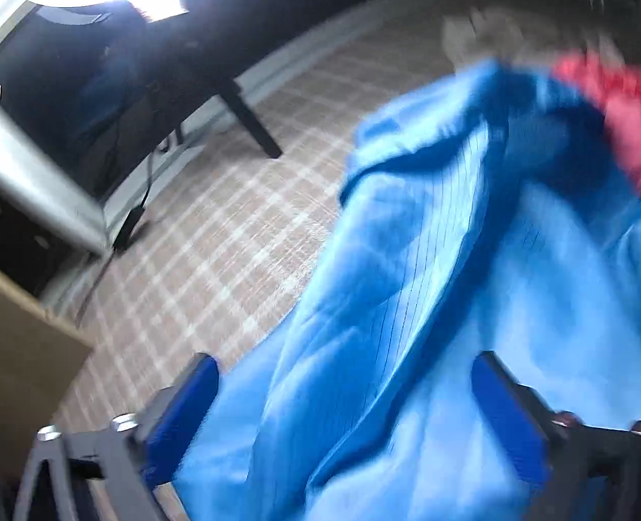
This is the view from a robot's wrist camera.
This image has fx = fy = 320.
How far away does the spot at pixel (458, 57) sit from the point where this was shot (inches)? 10.9 in.
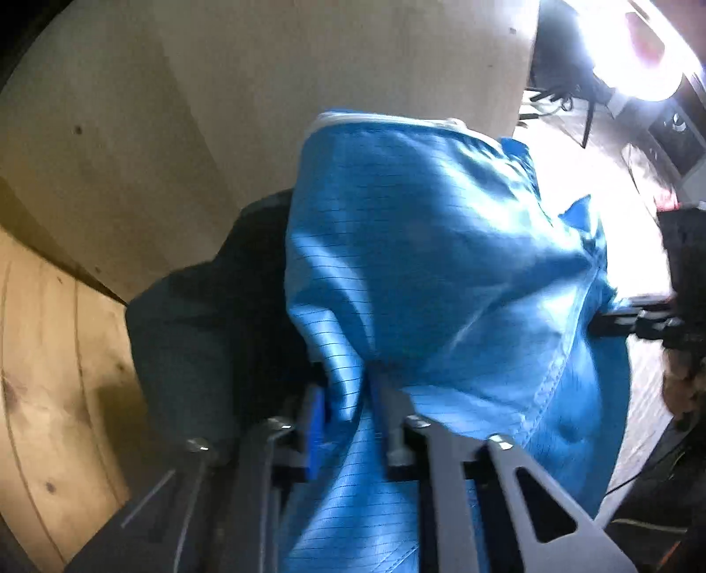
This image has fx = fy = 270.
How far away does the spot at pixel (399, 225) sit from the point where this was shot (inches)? 3.9 in.
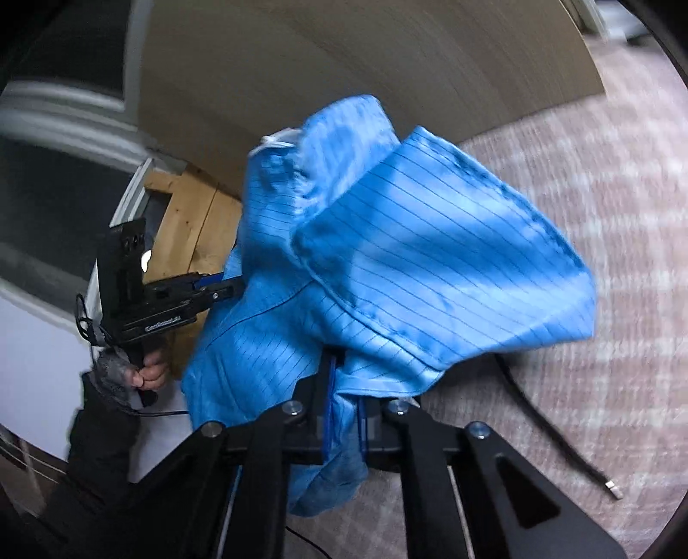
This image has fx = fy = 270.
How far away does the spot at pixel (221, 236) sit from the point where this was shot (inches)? 18.5 in.
